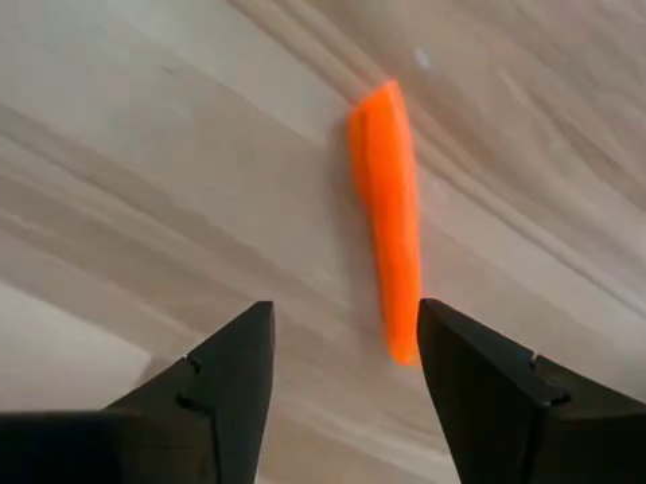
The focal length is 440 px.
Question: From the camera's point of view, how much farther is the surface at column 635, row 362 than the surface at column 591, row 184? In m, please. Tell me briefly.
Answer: That's about 0.030 m.

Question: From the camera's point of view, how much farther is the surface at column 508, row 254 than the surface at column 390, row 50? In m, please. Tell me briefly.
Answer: That's about 0.027 m.

